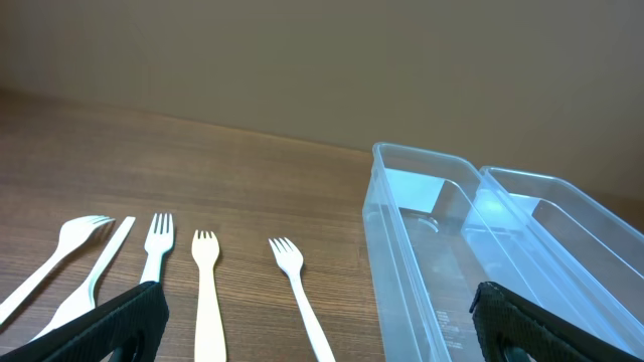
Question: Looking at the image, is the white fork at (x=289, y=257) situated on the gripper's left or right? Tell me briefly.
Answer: Hmm, left.

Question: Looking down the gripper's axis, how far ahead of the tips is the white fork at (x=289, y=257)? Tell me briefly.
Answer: 0.199m ahead.

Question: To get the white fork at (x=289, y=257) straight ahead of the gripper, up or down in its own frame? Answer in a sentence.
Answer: Move down.

